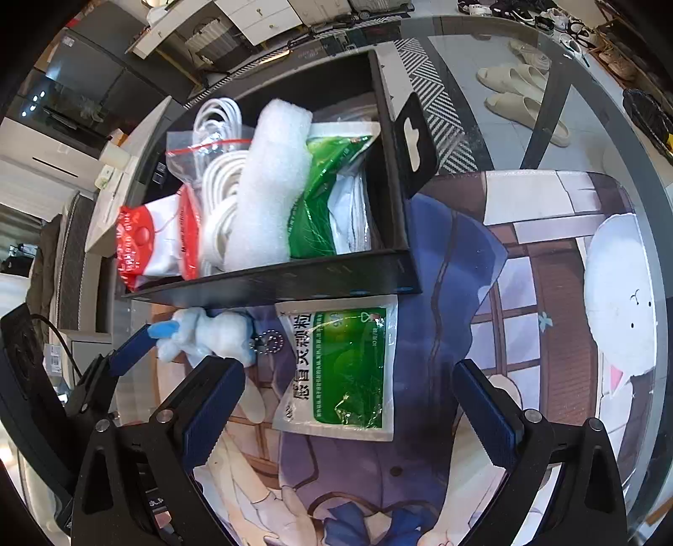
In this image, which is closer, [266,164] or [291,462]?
[266,164]

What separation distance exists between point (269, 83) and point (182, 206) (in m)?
0.087

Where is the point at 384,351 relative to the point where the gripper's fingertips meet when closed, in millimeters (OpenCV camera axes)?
(18, -4, 5)

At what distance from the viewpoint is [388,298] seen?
5.45 inches

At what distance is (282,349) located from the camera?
0.159 metres

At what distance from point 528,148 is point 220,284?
1.677ft

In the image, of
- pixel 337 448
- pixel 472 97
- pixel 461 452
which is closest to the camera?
pixel 461 452

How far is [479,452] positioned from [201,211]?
0.207 meters

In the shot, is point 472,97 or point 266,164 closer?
point 266,164

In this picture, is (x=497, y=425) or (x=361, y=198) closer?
(x=497, y=425)

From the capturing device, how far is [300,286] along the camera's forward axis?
0.106m

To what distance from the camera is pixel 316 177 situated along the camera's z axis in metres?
0.103

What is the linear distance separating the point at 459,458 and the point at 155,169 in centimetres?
28.6

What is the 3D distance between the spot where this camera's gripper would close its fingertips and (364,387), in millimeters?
17

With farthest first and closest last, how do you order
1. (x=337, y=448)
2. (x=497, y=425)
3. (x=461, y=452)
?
1. (x=337, y=448)
2. (x=461, y=452)
3. (x=497, y=425)

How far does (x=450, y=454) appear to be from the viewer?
0.382 feet

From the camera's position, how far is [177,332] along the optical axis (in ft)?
0.536

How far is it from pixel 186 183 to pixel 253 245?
0.060 meters

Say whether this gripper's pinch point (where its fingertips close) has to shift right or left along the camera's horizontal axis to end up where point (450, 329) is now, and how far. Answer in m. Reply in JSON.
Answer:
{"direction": "right", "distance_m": 0.053}

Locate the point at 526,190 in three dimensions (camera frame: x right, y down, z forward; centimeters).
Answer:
(11.0, -6.2, 12.4)

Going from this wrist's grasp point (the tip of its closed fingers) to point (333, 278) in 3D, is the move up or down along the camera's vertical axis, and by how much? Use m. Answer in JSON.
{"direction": "up", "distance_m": 0.041}

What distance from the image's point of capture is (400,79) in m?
0.673

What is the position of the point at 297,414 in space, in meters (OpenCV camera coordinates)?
(-0.030, 0.071, 0.134)

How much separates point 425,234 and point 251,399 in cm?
15.8

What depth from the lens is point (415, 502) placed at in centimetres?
11.5

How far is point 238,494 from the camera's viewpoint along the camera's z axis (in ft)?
0.505

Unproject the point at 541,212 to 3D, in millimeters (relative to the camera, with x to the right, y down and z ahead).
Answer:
(117, -47, 120)
